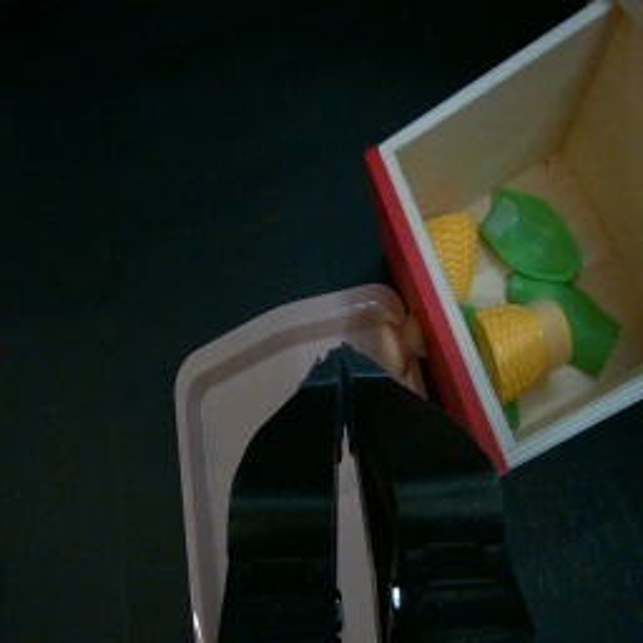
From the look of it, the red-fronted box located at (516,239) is 22.6 centimetres from the camera.
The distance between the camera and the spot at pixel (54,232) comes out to 32.5 centimetres.
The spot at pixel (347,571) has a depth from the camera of 22.6 centimetres.
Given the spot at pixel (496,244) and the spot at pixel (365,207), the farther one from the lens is the spot at pixel (365,207).
